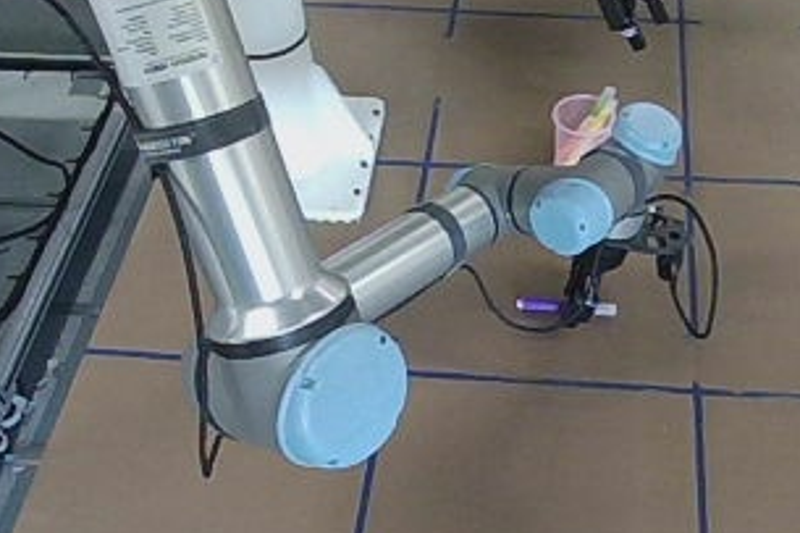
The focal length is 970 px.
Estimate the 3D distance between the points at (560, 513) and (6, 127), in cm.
222.5
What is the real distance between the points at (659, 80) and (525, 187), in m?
0.685
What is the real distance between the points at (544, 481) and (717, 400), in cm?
25.3
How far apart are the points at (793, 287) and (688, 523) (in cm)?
41.3
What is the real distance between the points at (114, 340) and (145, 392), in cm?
10.5
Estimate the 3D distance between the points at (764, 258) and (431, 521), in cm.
61.8
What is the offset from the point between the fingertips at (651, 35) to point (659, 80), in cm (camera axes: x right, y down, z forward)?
3.6, 1.1, 16.3
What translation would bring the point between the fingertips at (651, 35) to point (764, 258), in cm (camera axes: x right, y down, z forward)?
15.0, 34.3, -6.9
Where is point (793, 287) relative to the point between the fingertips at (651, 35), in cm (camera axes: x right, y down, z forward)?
18.2, 38.8, -10.0
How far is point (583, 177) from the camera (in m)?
0.994
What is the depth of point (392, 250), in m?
0.968
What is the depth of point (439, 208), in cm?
102.3
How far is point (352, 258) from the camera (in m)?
0.949
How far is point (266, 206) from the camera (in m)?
0.690
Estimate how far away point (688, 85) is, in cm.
159.6
